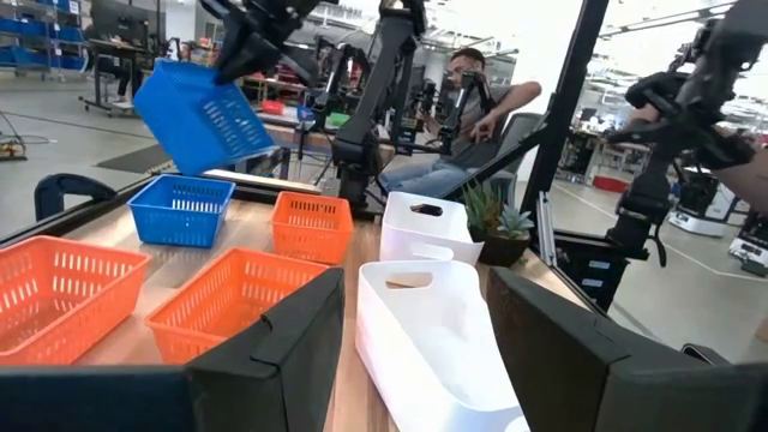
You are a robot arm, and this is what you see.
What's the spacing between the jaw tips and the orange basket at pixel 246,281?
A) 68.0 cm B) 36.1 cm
B
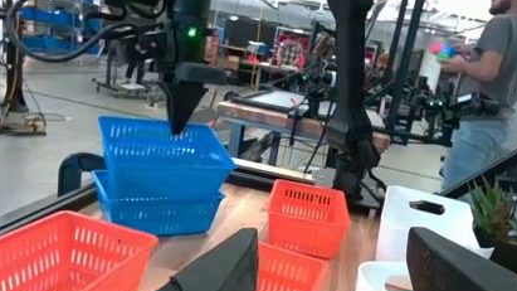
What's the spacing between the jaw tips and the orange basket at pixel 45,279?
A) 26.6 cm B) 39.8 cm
B
